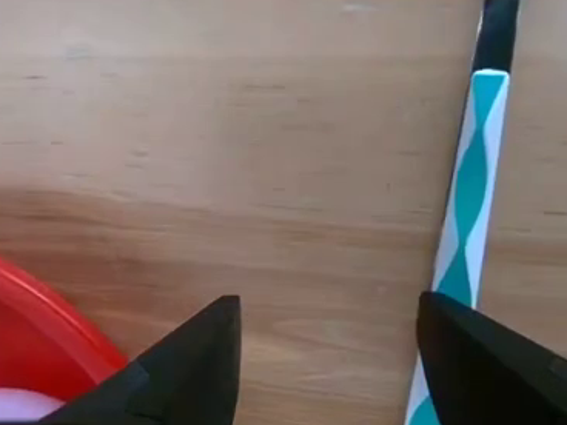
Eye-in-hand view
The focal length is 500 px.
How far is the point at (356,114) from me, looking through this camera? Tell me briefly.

Its depth is about 4.2 inches.

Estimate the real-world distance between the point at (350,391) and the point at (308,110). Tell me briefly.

approx 3.0 inches

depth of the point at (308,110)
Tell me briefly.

Close to 4.3 inches.

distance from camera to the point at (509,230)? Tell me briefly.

Close to 4.2 inches.

